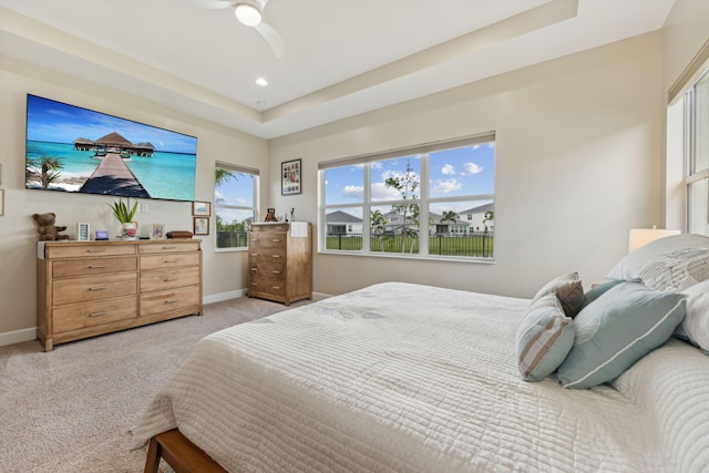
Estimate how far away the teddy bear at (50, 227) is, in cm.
286.5
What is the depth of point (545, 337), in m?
0.872
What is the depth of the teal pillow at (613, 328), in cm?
81.6
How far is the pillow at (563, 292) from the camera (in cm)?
123.1
